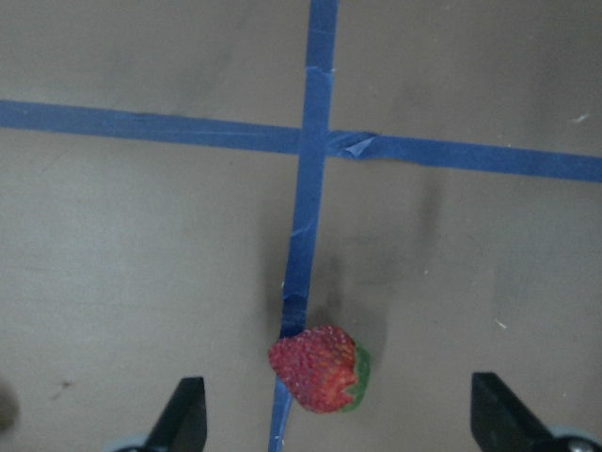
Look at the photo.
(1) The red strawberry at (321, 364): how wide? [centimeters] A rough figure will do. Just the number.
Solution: 3
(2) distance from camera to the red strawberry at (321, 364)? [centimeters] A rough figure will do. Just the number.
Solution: 16
